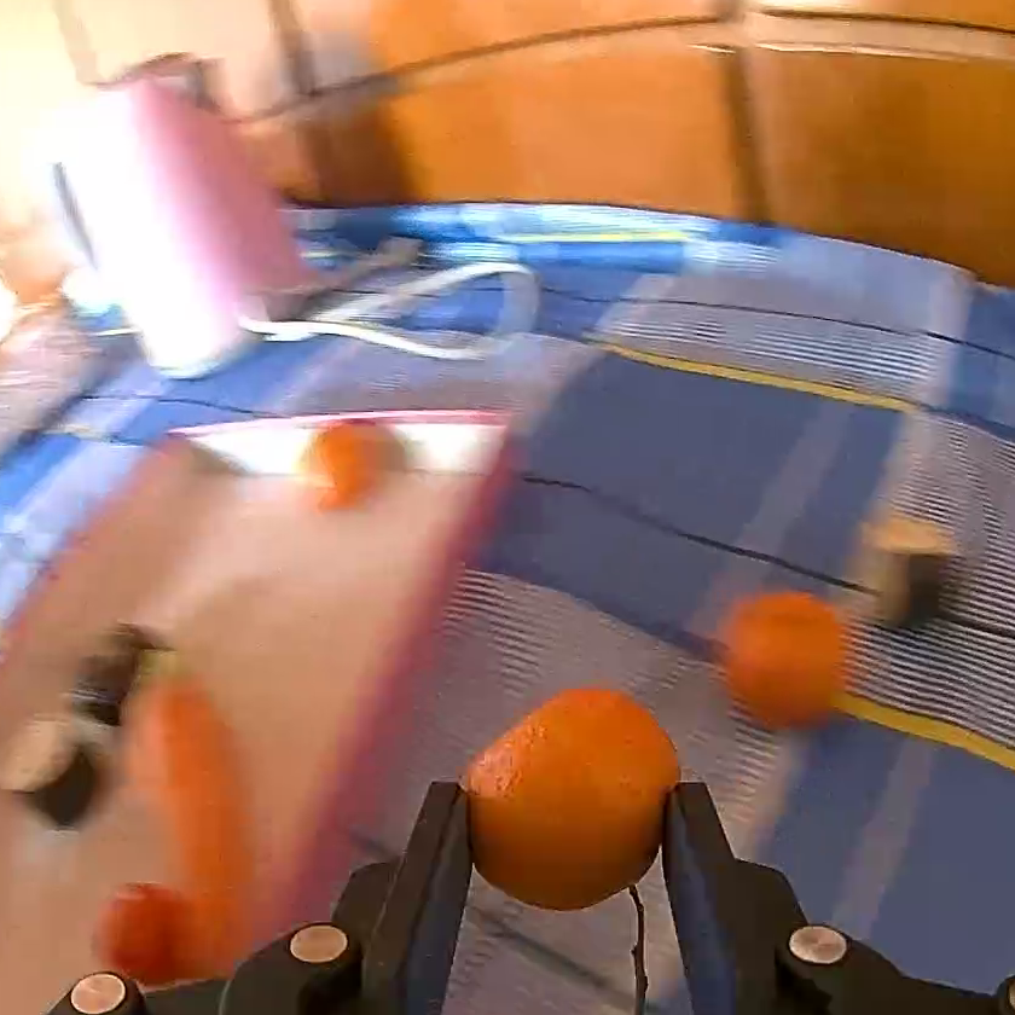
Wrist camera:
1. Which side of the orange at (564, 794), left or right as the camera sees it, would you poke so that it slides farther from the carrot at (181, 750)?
left
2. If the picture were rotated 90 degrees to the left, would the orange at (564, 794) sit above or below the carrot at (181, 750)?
above
